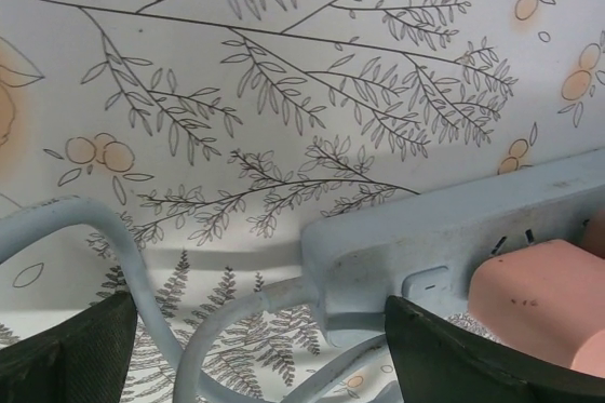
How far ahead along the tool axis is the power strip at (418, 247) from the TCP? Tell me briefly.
Estimated 0.010 metres.
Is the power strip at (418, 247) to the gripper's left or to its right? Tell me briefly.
Pretty sure it's right.
